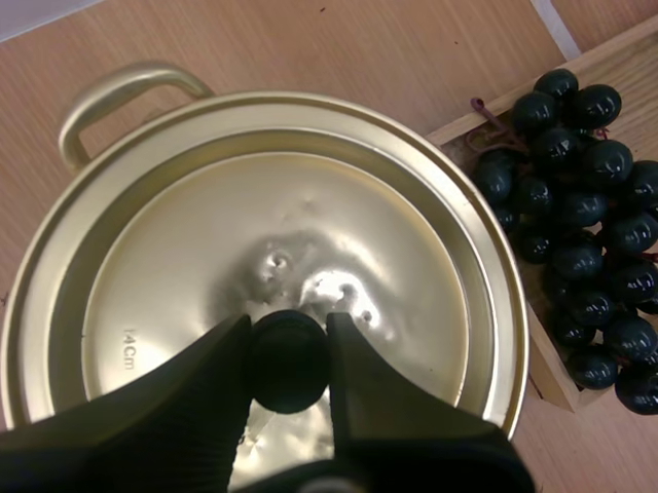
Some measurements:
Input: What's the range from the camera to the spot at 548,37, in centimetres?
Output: 24.7 centimetres
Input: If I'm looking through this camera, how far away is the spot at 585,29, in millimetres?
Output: 251 millimetres
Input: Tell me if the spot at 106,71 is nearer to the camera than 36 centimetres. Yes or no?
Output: yes
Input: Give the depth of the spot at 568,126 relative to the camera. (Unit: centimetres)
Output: 18.7 centimetres
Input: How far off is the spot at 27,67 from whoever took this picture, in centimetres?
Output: 20.2 centimetres
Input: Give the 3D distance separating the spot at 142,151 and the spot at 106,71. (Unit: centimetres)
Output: 11.5 centimetres
